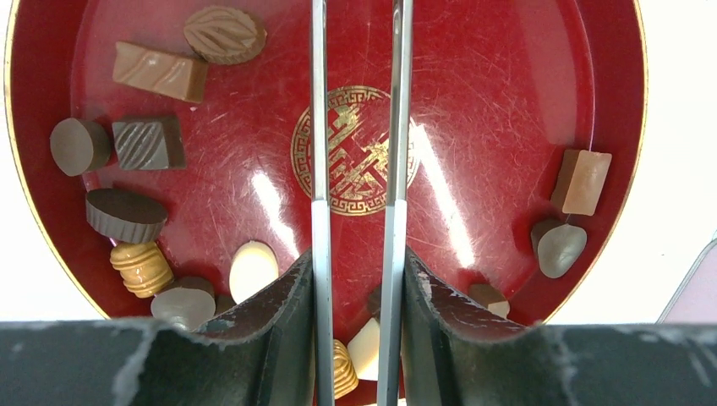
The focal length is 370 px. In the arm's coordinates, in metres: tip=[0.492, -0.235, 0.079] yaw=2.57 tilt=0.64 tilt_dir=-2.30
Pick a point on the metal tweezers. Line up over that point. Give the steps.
Metal tweezers: at (396, 206)
Going straight down, the gripper lands at: (348, 210)
Gap right in the picture ≈ 0.007 m
Gap up in the picture ≈ 0.027 m
Picture right, in the arm's axes = (cos(yaw), sin(yaw)) = (cos(2.57), sin(2.57)) = (-0.841, 0.541)
Picture up, in the arm's axes = (-sin(yaw), cos(yaw)) = (-0.541, -0.841)
Move = gap right × picture right + gap up × picture up = 0.007 × (-0.841, 0.541) + 0.027 × (-0.541, -0.841) = (-0.020, -0.019) m
New position = tip + move = (0.492, -0.235) + (-0.020, -0.019) = (0.472, -0.254) m
Length of the move = √((-0.020)² + (-0.019)²) = 0.028 m
Already lined up (within 0.02 m)? 0.028 ≥ 0.02, so no
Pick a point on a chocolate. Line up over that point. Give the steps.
Chocolate: at (167, 74)
Going straight down, the gripper lands at: (348, 210)
Gap right in the picture ≈ -0.081 m
Gap up in the picture ≈ 0.071 m
Picture right, in the arm's axes = (cos(yaw), sin(yaw)) = (cos(2.57), sin(2.57)) = (-0.841, 0.541)
Picture up, in the arm's axes = (-sin(yaw), cos(yaw)) = (-0.541, -0.841)
Move = gap right × picture right + gap up × picture up = -0.081 × (-0.841, 0.541) + 0.071 × (-0.541, -0.841) = (0.030, -0.104) m
New position = tip + move = (0.492, -0.235) + (0.030, -0.104) = (0.522, -0.339) m
Length of the move = √(0.030² + (-0.104)²) = 0.108 m
Already lined up (within 0.02 m)? 0.108 ≥ 0.02, so no
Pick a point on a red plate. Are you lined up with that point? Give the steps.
Red plate: at (528, 67)
Going straight down, the gripper lands at: (348, 210)
Gap right in the picture ≈ 0.099 m
Gap up in the picture ≈ 0.078 m
Picture right, in the arm's axes = (cos(yaw), sin(yaw)) = (cos(2.57), sin(2.57)) = (-0.841, 0.541)
Picture up, in the arm's axes = (-sin(yaw), cos(yaw)) = (-0.541, -0.841)
Move = gap right × picture right + gap up × picture up = 0.099 × (-0.841, 0.541) + 0.078 × (-0.541, -0.841) = (-0.125, -0.012) m
New position = tip + move = (0.492, -0.235) + (-0.125, -0.012) = (0.367, -0.247) m
Length of the move = √((-0.125)² + (-0.012)²) = 0.126 m
Lined up (within 0.02 m)? 0.126 ≥ 0.02, so no
